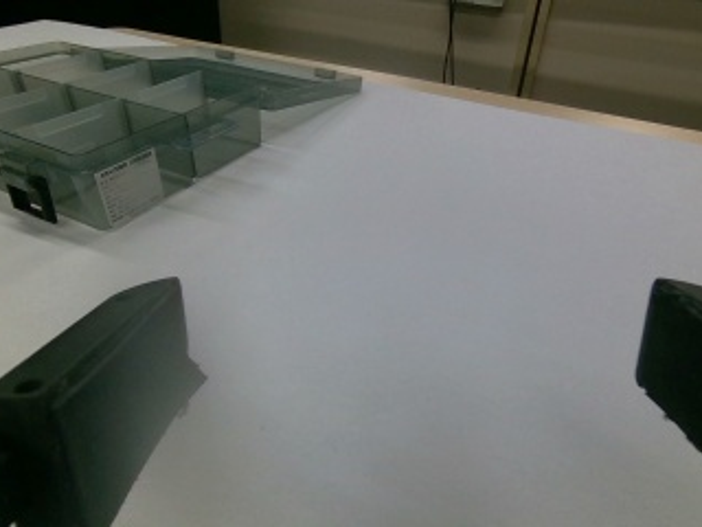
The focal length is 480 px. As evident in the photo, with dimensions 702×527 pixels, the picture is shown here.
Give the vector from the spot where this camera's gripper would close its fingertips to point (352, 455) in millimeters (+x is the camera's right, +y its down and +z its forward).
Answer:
(-13, 52, 32)

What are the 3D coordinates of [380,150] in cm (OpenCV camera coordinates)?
(2.0, -7.6, 32.0)

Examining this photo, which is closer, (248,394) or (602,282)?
(248,394)

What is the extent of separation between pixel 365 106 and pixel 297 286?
8.99 inches

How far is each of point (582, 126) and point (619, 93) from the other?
1.20 metres

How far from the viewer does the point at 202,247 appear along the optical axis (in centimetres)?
22.9

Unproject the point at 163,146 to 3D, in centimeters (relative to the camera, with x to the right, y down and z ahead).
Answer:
(-9.5, -5.9, 24.4)

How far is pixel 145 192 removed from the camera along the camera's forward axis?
0.25m

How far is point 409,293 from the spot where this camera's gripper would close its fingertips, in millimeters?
92

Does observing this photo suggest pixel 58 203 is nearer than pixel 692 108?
Yes

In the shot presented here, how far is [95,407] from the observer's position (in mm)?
62

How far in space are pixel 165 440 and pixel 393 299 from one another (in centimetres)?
9.9

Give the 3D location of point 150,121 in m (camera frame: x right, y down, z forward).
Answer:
(-0.111, -0.079, 0.268)

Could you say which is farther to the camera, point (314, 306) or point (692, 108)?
point (692, 108)

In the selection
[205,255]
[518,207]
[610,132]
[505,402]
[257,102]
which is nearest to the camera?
[505,402]

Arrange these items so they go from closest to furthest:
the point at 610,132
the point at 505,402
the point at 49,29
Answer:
the point at 505,402 → the point at 610,132 → the point at 49,29

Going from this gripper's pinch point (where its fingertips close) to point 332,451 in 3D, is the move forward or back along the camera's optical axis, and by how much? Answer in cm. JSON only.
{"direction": "forward", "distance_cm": 3.3}

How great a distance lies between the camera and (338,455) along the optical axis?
5.68 inches

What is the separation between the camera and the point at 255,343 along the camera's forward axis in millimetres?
180

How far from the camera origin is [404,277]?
211 mm

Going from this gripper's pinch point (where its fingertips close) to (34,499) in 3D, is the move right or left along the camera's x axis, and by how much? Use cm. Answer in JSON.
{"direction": "left", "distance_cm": 5.1}

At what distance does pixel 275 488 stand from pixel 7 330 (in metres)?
0.12

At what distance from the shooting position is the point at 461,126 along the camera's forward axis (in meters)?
0.35

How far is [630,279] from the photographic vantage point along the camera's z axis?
212 mm

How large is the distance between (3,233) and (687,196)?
0.37m

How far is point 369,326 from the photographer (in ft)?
0.62

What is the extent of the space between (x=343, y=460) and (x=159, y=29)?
1.33m
